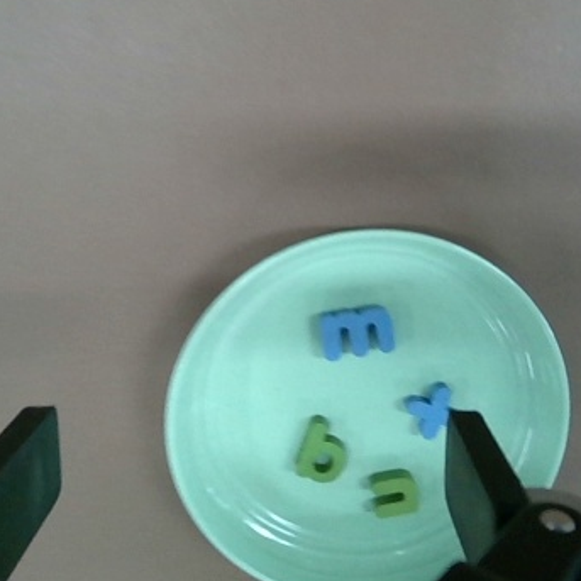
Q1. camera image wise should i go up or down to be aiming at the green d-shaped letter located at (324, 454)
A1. down

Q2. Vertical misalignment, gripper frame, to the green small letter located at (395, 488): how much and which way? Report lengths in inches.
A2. 4.2 inches down

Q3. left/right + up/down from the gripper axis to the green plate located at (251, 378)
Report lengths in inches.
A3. 0.5 inches to the left / 1.8 inches down

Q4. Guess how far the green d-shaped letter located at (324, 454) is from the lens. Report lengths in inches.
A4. 13.7 inches

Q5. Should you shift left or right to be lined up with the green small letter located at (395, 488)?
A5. right

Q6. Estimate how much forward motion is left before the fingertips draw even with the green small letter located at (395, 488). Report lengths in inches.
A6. 6.8 inches

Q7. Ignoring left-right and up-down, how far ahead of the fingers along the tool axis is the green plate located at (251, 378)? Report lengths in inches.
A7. 6.8 inches

